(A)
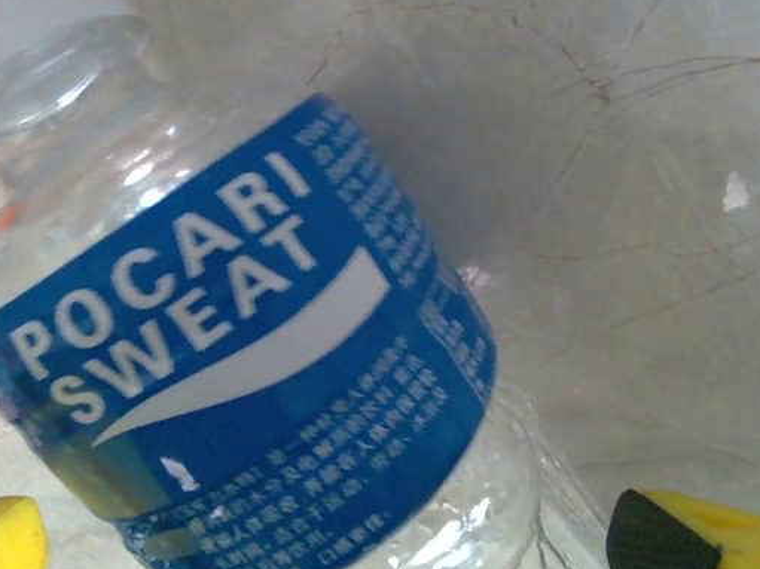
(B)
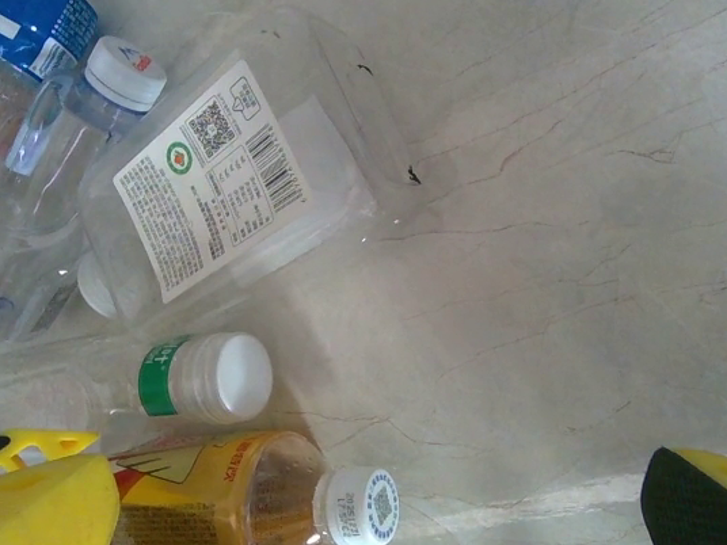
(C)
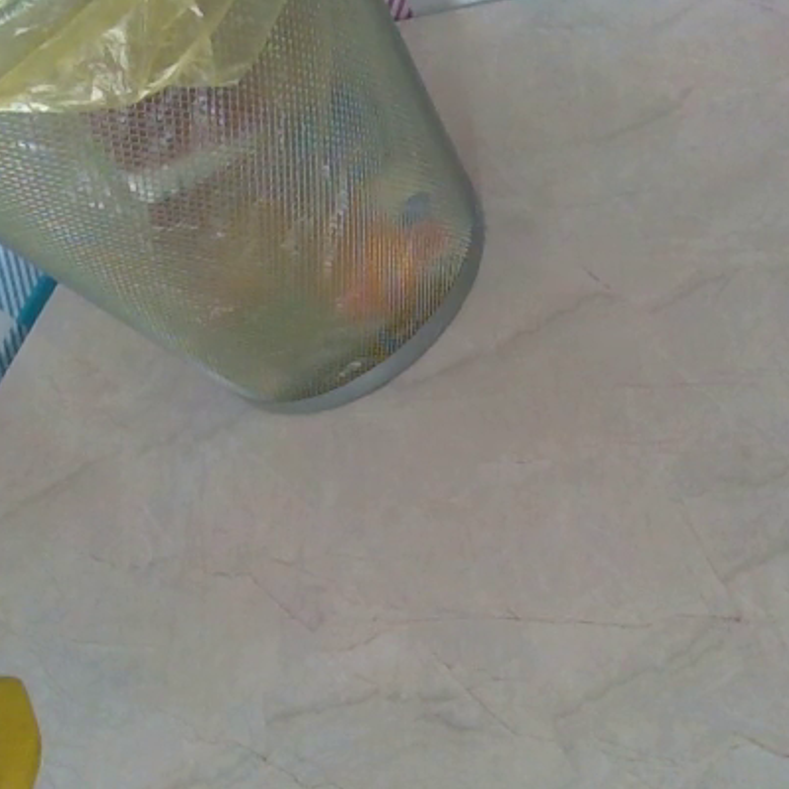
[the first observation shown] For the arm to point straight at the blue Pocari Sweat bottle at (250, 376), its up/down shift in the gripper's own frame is 3.6 centimeters up.
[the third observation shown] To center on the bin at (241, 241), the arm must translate left.
